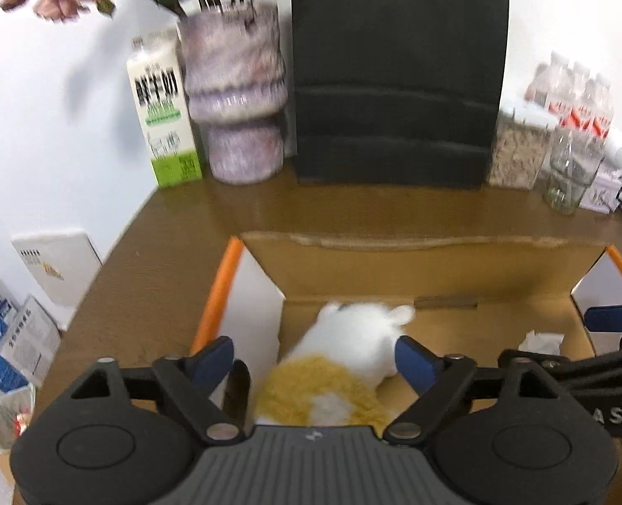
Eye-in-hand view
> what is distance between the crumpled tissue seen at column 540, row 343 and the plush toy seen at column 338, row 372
That's roughly 16.6 centimetres.
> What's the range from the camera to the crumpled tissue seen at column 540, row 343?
It's roughly 18.4 centimetres from the lens.
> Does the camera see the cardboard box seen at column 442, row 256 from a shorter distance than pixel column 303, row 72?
yes
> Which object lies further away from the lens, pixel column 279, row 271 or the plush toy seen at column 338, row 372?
The more distant is pixel column 279, row 271.
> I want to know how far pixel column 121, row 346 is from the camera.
Depth: 23.3 centimetres.
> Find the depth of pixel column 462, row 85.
Roughly 30.7 centimetres.
